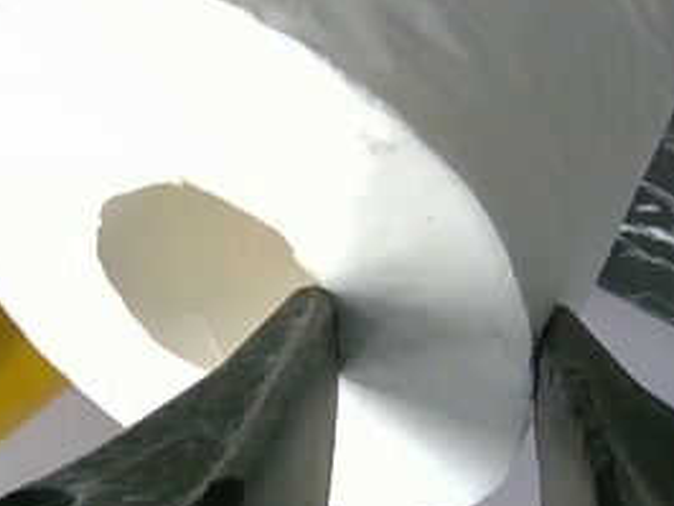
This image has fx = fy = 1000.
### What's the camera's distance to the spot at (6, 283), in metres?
The camera is 0.172 m from the spot at (6, 283).

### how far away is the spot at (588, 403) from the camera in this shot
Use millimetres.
Around 107 mm.

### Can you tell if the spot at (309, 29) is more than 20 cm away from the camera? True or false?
False.

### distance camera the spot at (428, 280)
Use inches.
Its depth is about 5.0 in.

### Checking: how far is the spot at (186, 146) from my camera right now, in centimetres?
I'd say 12.9 cm.

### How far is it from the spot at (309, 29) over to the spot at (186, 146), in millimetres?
Roughly 27 mm.

